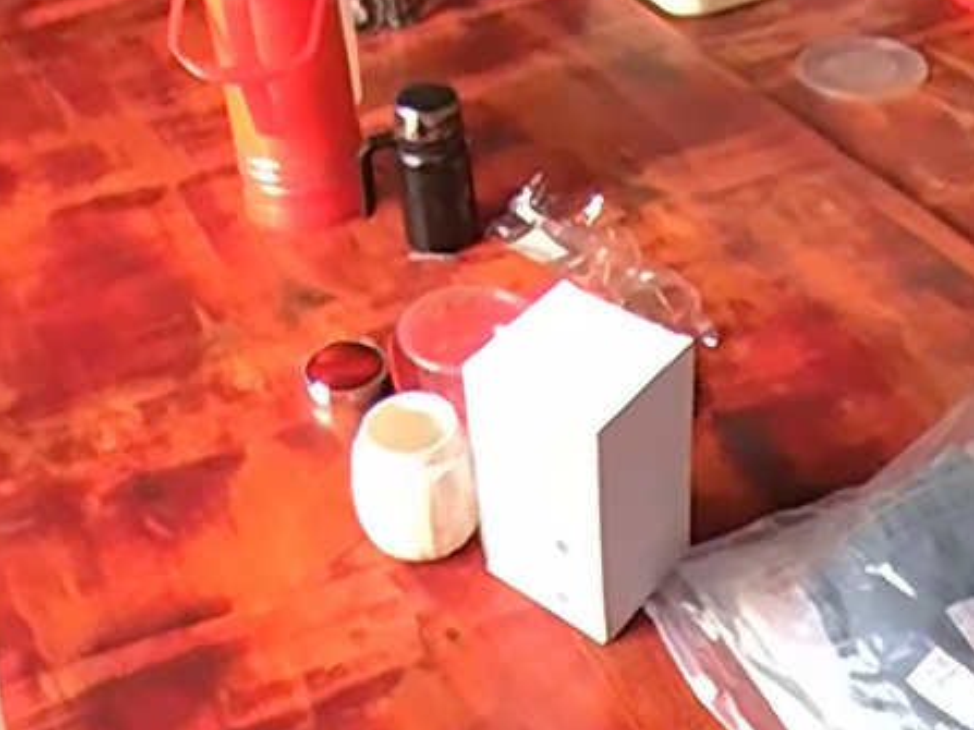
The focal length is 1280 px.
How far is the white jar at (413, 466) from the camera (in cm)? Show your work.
Edges: (413, 390), (413, 562)
Physical size ≈ 12.5 cm
Size in pixels = 562 - 390 = 172 px
Depth = focal length · physical size / size in pixels = 1280 · 12.5 / 172 = 93.0 cm
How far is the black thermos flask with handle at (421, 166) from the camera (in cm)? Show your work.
Edges: (410, 84), (434, 255)
Physical size ≈ 16.6 cm
Size in pixels = √((434 - 410)² + (255 - 84)²) = 173 px
Depth = focal length · physical size / size in pixels = 1280 · 16.6 / 173 = 122.8 cm
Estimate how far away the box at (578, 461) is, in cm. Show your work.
Edges: (580, 288), (571, 625)
Physical size ≈ 22.4 cm
Size in pixels = √((580 - 571)² + (625 - 288)²) = 337 px
Depth = focal length · physical size / size in pixels = 1280 · 22.4 / 337 = 85.1 cm
